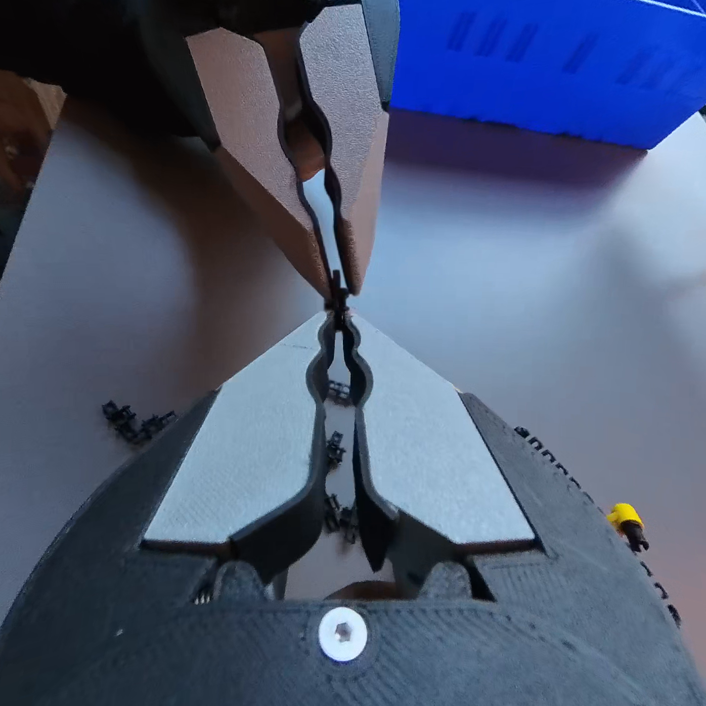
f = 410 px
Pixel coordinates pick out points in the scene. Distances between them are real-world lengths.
Euclidean distance point (343, 429) to point (233, 336):
7.6 centimeters
distance from camera to point (702, 144):
42.0 centimeters
depth of point (437, 452):
8.1 centimeters
point (343, 429) distance to camera:
20.5 centimeters
point (284, 445) observed depth:
8.1 centimeters
